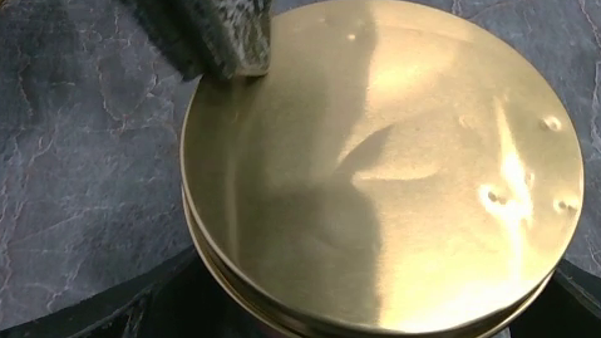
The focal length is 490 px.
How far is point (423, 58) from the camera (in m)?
0.108
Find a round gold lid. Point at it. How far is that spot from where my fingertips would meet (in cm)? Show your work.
Where the fingertips would meet: at (367, 243), depth: about 14.9 cm
Round gold lid: at (388, 185), depth: about 9.1 cm
Ahead = object depth - fingertip depth = 9.1 - 14.9 = -5.8 cm
Right of the fingertips: about 0.5 cm
Down from the fingertips: about -1.8 cm
Distance = sqrt(ahead^2 + right^2 + down^2) = sqrt((-5.8)^2 + 0.5^2 + (-1.8)^2) = 6.1 cm
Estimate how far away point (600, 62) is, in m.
0.231
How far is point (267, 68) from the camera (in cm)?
10.1
